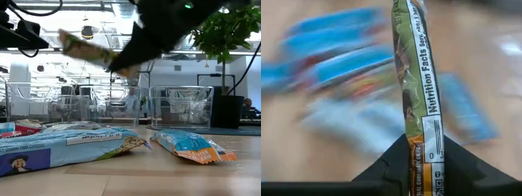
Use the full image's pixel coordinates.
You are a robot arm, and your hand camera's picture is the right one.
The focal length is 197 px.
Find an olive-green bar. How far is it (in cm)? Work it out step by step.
Pixel: (418, 88)
Opposite edges: (403, 107), (440, 103)
Apparent span = sqrt((440 - 403)^2 + (107 - 103)^2) = 37 px
Real span ≈ 1.6 cm
Depth = focal length * real span / apparent span = 197 * 1.6 / 37 = 8.5 cm
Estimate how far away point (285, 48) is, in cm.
24.7
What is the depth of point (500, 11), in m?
0.466
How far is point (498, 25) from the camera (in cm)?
44.6
